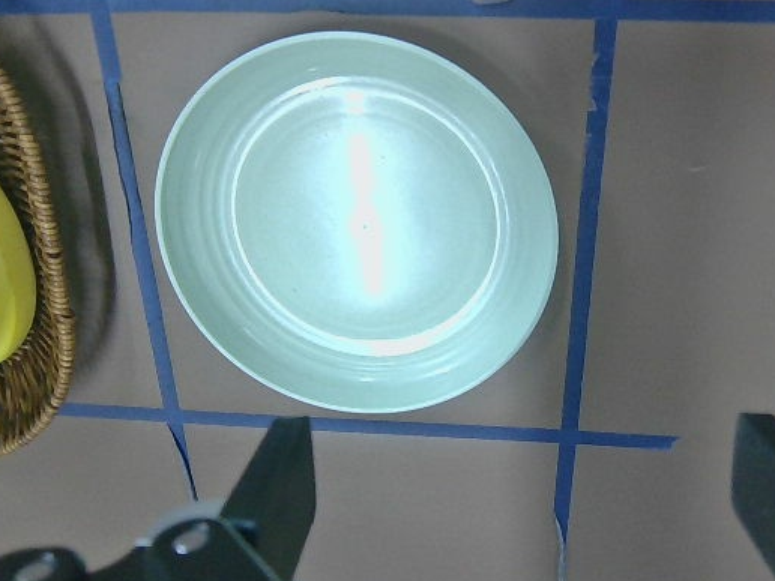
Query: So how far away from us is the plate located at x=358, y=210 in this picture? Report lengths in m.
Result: Roughly 0.356 m from the viewpoint.
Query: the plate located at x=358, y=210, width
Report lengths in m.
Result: roughly 0.195 m
